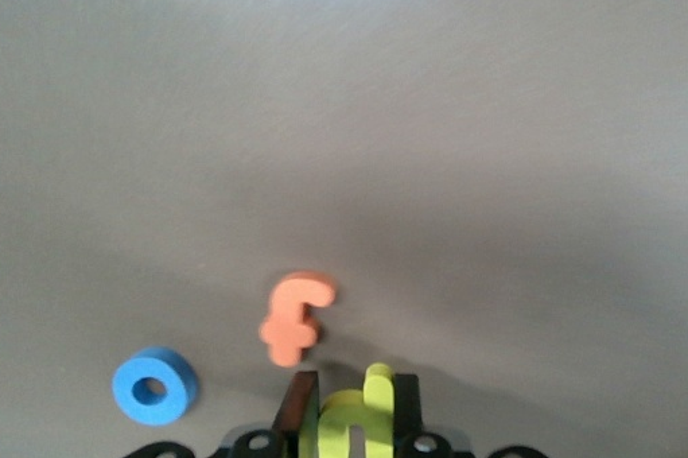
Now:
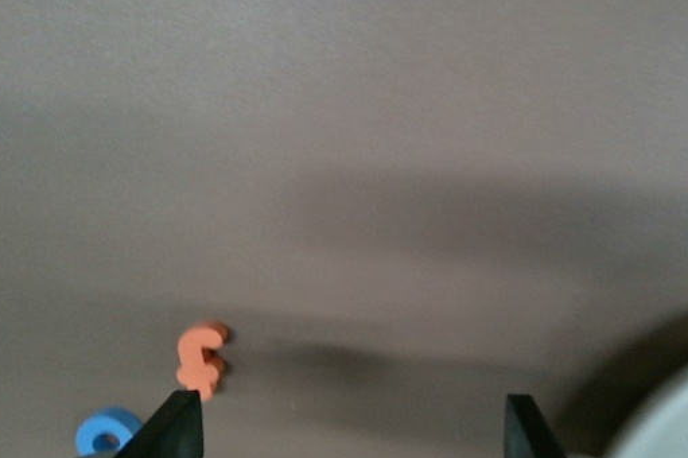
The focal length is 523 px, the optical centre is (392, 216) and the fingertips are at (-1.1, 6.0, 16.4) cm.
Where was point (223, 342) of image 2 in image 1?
[331, 302]
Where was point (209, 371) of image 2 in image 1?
[303, 332]
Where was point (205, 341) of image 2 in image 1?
[308, 297]
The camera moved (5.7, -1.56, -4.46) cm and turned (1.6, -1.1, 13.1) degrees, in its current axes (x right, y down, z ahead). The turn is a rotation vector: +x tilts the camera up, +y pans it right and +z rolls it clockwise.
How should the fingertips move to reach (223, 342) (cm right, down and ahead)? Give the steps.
Match in image 1: (331, 302)
Lens distortion: small
Without the rotation = (331, 302) rotated by (-1.6, 1.1, -13.1) degrees = (364, 327)
Shift in x = 364 - 223 = 141 px
Pixels from centre = 364 - 392 = -28 px
Depth = (focal length * move right - pixels from centre * move ahead) / shift = (523 * 5.7 - (-28) * (-4.46)) / 141 = (2981.1 - 124.88) / 141 = 2856.22 / 141 = 20.3 cm
Right of the camera = (x - centre x) * depth / focal length = (223 - 392) * 20.3 / 523 = -6.6 cm
Down from the camera = (y - centre y) * depth / focal length = (342 - 216) * 20.3 / 523 = 4.9 cm
From the fingertips = (right, down, depth) - fingertips = (-6.6, 4.9, 20.3) - (-1.1, 6.0, 16.4) = (-5.5, -1.1, 3.9) cm
Would the fingertips close on that exact spot? no
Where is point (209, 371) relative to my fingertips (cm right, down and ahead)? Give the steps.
Match in image 1: (303, 332)
Lens distortion: small
Without the rotation = (303, 332) rotated by (-1.6, 1.1, -13.1) degrees = (343, 363)
Shift in x = 343 - 209 = 134 px
Pixels from centre = 343 - 392 = -49 px
Depth = (focal length * move right - pixels from centre * move ahead) / shift = (523 * 5.7 - (-49) * (-4.46)) / 134 = (2981.1 - 218.54) / 134 = 2762.56 / 134 = 20.6 cm
Right of the camera = (x - centre x) * depth / focal length = (209 - 392) * 20.6 / 523 = -7.2 cm
Down from the camera = (y - centre y) * depth / focal length = (371 - 216) * 20.6 / 523 = 6.1 cm
From the fingertips = (right, down, depth) - fingertips = (-7.2, 6.1, 20.6) - (-1.1, 6.0, 16.4) = (-6.1, 0.1, 4.2) cm
Would the fingertips close on that exact spot? no
